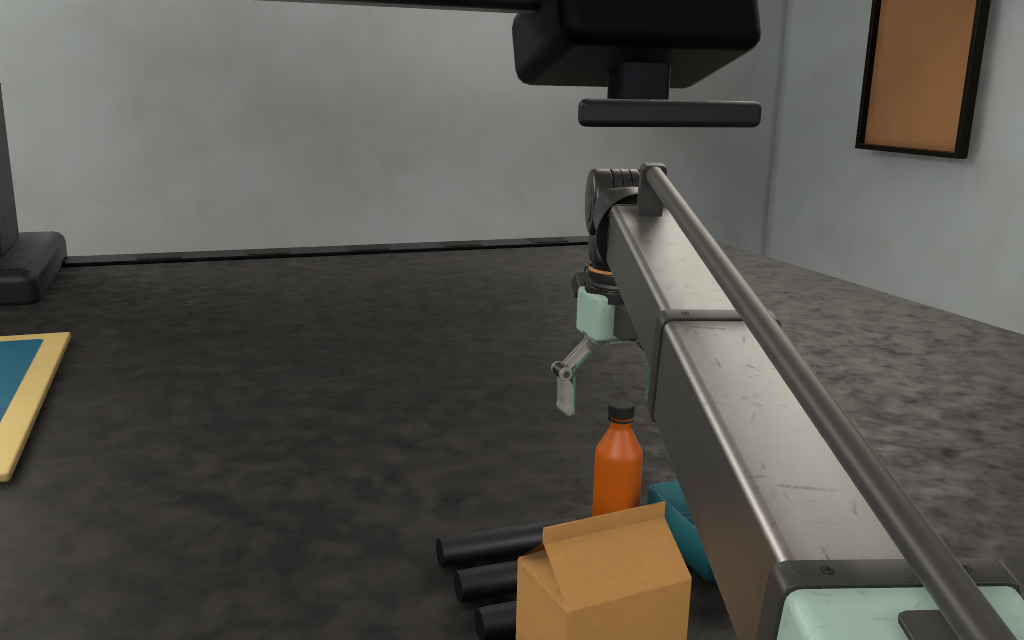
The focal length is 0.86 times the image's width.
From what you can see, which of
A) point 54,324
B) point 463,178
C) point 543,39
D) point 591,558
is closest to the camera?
point 591,558

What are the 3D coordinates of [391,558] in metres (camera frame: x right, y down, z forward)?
(-0.133, 0.263, 0.978)

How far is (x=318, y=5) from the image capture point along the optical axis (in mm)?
4303

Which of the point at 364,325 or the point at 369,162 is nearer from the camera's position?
the point at 364,325

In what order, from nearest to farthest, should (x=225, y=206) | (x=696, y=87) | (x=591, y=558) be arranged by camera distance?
1. (x=591, y=558)
2. (x=225, y=206)
3. (x=696, y=87)

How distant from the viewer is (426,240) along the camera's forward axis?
478.1 cm

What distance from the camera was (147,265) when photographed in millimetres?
2478

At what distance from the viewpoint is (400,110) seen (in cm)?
456.2

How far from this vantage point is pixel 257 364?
1636 mm

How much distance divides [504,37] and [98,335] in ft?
10.919

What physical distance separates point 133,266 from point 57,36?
6.945ft

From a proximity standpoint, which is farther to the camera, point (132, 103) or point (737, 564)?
point (132, 103)

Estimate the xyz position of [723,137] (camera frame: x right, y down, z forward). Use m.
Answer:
(1.251, -1.080, 5.243)

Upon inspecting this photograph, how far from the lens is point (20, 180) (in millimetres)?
4056

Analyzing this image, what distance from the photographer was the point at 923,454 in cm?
129.2

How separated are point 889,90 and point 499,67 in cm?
196.7

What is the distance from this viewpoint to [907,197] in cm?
440.8

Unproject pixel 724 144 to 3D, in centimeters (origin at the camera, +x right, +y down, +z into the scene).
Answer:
(126.1, -104.1, 525.7)

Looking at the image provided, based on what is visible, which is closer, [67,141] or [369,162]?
[67,141]

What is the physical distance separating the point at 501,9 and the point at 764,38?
3316 mm

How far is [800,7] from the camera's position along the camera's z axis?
5.066 meters

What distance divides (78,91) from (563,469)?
371.2cm

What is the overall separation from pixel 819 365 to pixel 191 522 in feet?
3.869
